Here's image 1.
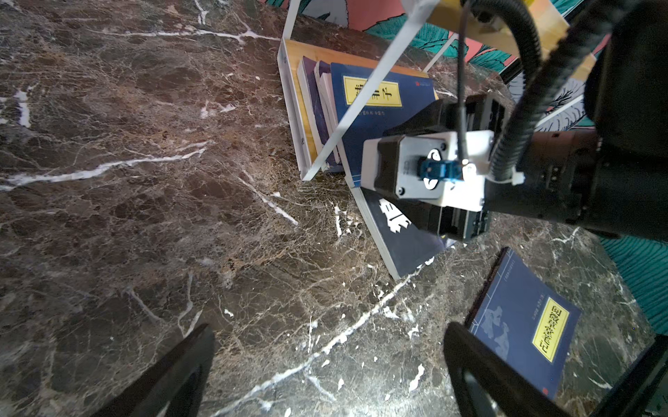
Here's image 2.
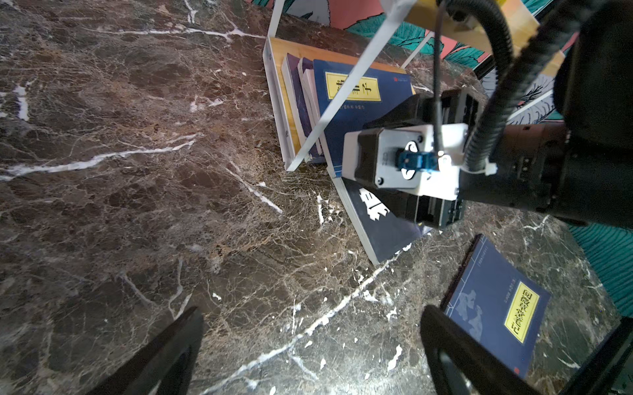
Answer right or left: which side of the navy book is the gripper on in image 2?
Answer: left
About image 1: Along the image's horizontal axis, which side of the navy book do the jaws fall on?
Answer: left
